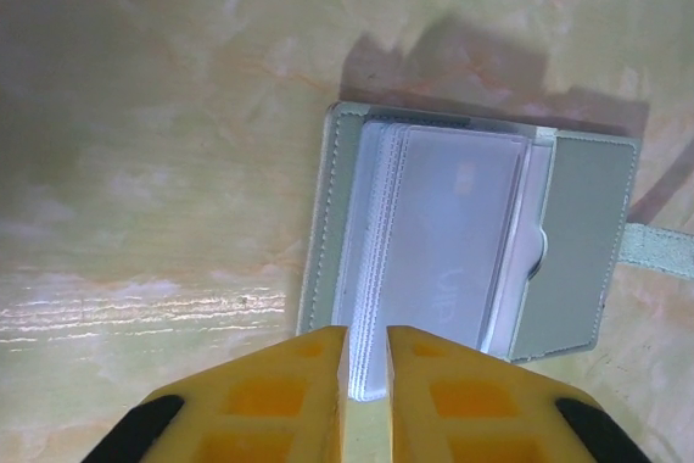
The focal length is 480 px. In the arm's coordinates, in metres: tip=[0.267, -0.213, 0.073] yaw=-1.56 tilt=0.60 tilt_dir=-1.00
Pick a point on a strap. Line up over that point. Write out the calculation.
Strap: pixel (678, 260)
Spot straight below the gripper: (269, 231)
Gap right in the picture ≈ 0.192 m
Gap up in the picture ≈ -0.039 m
Picture right, in the arm's axes = (cos(yaw), sin(yaw)) = (cos(-1.56), sin(-1.56)) = (0.011, -1.000)
Picture up, in the arm's axes = (-sin(yaw), cos(yaw)) = (1.000, 0.011)
Move = gap right × picture right + gap up × picture up = 0.192 × (0.011, -1.000) + (-0.039) × (1.000, 0.011) = (-0.037, -0.192) m
New position = tip + move = (0.267, -0.213) + (-0.037, -0.192) = (0.230, -0.405) m
Length of the move = √((-0.037)² + (-0.192)²) = 0.196 m
Lined up already (within 0.02 m)? 0.196 ≥ 0.02, so no
